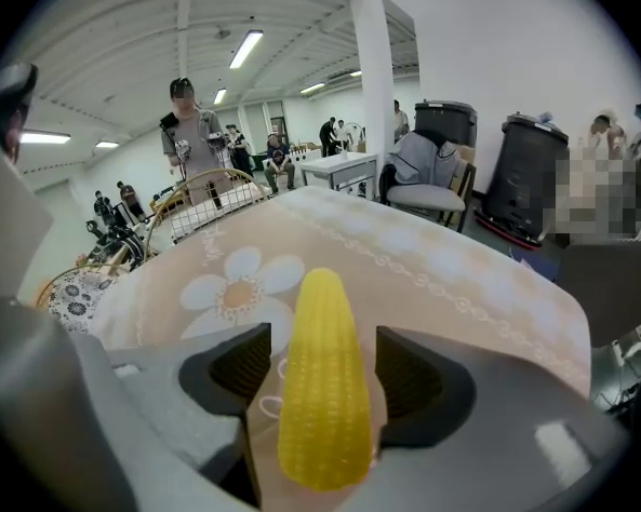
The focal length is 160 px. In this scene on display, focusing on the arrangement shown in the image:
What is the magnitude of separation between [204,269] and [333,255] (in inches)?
8.03

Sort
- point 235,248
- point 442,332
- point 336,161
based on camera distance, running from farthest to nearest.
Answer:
1. point 336,161
2. point 235,248
3. point 442,332

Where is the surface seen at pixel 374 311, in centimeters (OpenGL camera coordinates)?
(5.2, -5.4, -15.0)

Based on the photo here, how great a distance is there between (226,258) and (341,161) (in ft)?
4.72

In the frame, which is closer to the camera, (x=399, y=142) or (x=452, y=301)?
(x=452, y=301)

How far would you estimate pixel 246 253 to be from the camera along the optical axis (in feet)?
0.80

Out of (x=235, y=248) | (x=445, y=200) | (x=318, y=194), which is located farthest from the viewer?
(x=445, y=200)

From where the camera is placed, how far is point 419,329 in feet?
0.42

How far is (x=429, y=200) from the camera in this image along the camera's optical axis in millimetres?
726

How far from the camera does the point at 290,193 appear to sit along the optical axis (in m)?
0.41

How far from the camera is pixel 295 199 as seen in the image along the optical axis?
38.0 centimetres

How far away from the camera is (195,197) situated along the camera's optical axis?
119.1cm

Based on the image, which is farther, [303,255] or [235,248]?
[235,248]

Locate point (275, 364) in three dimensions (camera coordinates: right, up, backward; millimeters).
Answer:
(-39, -94, -123)

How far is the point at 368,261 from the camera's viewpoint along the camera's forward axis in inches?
7.84

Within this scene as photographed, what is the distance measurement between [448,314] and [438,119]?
69.02 inches

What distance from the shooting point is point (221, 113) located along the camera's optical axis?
12.083 feet

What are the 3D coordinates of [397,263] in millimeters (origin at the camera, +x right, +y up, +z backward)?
(95, -9, -190)

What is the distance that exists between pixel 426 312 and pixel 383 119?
72.37 inches

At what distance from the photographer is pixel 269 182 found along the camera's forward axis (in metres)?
3.04

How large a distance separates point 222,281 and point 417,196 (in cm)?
94.5

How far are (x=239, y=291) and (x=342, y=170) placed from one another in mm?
1413

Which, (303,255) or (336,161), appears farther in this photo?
(336,161)
